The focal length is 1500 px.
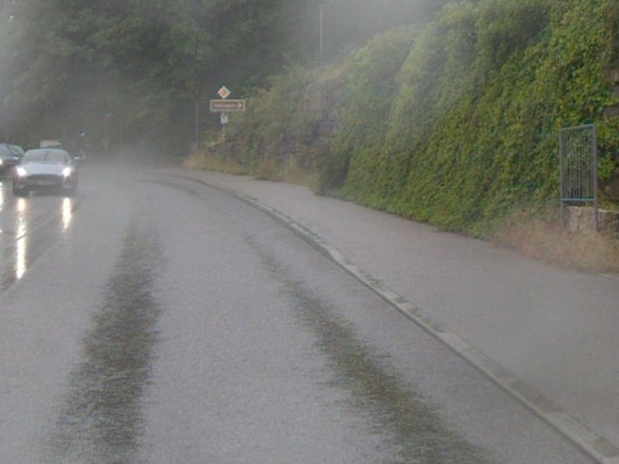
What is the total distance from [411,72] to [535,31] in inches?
238

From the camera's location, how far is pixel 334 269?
1802 centimetres

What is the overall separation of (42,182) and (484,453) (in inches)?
1471

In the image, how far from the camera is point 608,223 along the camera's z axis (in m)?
17.1

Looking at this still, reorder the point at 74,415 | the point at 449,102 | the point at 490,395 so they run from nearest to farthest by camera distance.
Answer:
the point at 74,415 → the point at 490,395 → the point at 449,102

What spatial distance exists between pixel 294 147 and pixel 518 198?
29.3 m

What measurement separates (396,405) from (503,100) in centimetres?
1404

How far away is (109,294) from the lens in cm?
1504

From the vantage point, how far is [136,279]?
54.8 ft

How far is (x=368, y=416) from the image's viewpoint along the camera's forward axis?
841 centimetres

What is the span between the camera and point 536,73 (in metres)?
21.3

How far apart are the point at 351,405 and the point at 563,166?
35.9ft

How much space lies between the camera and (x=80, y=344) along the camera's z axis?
11.4 metres

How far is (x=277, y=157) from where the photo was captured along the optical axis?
174ft

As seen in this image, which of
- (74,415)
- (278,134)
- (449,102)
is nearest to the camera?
(74,415)

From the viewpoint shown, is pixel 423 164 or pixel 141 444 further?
pixel 423 164

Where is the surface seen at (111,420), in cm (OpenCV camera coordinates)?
(-110, 99, 831)

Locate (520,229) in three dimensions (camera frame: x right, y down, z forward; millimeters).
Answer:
(2767, -40, 19814)

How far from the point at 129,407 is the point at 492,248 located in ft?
36.1

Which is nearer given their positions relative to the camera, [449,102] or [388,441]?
[388,441]

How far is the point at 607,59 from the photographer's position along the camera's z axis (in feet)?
62.4

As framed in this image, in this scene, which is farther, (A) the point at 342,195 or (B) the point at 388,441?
(A) the point at 342,195

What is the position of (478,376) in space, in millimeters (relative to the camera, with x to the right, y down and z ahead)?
(1111, 901, 9975)
